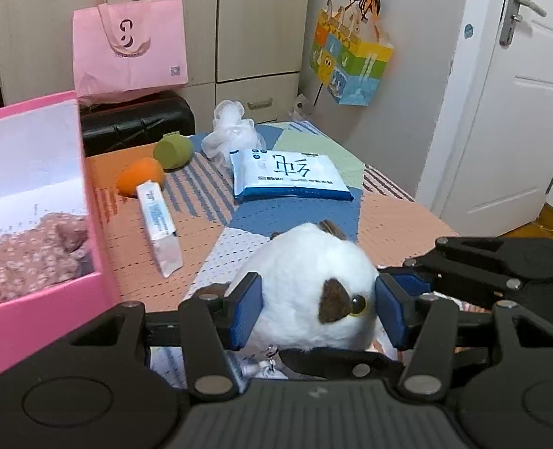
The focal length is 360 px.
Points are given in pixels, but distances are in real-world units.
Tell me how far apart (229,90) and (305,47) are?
33.0 cm

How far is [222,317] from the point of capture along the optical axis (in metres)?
0.11

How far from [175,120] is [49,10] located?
501mm

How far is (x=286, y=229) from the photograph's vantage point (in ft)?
1.12

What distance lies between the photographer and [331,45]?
0.90m

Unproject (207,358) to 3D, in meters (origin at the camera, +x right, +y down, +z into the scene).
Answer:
(-0.015, 0.029, 0.073)

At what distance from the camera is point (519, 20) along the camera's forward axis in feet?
2.12

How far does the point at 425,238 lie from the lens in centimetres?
34.0

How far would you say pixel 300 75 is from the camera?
4.167 ft

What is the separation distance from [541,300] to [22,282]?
0.29m

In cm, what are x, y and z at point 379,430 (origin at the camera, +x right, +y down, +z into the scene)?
(1.5, 3.3, 4.8)

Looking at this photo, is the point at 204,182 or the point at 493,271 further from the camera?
the point at 204,182

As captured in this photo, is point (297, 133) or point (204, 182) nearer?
point (204, 182)

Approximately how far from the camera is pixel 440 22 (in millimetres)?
672

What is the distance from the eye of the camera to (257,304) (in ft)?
0.47

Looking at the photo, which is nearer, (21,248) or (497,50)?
(21,248)

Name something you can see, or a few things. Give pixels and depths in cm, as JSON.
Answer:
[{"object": "box", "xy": [25, 305], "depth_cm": 12.4}]

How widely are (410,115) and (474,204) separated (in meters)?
0.46
